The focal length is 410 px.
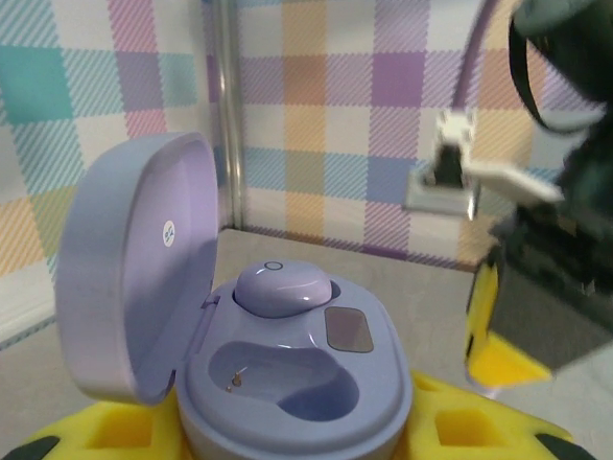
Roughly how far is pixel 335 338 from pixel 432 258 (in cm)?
74.4

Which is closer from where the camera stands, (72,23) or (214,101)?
(72,23)

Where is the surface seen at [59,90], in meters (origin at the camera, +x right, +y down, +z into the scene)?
(-0.327, -0.185, 0.529)

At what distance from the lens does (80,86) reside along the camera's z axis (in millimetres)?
557

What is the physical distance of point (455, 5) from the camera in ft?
2.099

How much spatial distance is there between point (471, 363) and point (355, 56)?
62.6 centimetres

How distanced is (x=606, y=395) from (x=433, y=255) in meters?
0.385

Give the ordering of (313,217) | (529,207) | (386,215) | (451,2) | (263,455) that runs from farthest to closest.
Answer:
(313,217), (386,215), (451,2), (529,207), (263,455)

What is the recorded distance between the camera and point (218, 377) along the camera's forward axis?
0.220ft

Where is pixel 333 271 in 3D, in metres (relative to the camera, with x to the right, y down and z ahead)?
(0.044, 0.068, 0.680)

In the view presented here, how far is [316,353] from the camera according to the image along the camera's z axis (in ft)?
0.232

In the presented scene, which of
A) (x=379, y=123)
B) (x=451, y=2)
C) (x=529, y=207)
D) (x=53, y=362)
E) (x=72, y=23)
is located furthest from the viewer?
(x=379, y=123)

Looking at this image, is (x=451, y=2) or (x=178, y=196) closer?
(x=178, y=196)

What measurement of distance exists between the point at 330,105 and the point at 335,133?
5.3cm

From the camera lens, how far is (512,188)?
0.217 m

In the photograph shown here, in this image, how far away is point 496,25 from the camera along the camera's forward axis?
0.626 m

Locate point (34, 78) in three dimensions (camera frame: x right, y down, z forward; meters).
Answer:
(-0.340, -0.189, 0.500)

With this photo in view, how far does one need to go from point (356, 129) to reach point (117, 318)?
0.755 metres

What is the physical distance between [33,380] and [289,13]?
2.285ft

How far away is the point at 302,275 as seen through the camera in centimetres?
8.9

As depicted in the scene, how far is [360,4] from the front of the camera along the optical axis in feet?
2.284

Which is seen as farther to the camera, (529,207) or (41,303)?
(41,303)

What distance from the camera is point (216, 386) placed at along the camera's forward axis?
62mm
